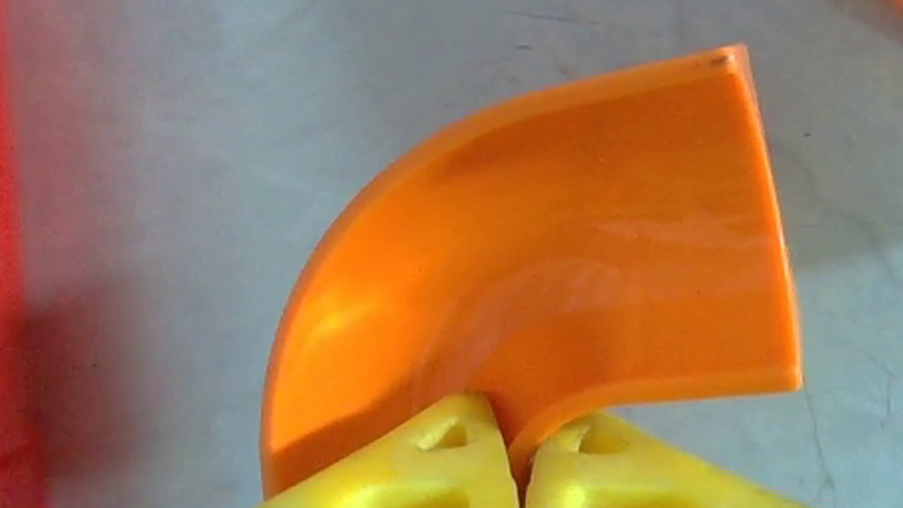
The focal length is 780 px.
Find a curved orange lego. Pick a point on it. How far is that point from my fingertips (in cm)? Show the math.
Where the fingertips would meet: pixel (522, 450), depth: about 9.3 cm
Curved orange lego: pixel (574, 254), depth: about 8.6 cm
Ahead = object depth - fingertip depth = 8.6 - 9.3 = -0.7 cm
Right of the fingertips: about 0.6 cm
Down from the fingertips: about -2.4 cm
Straight-line distance = sqrt(ahead^2 + right^2 + down^2) = sqrt((-0.7)^2 + 0.6^2 + (-2.4)^2) = 2.6 cm
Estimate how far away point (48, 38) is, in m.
0.147
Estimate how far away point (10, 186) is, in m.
0.128
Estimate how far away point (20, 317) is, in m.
0.130
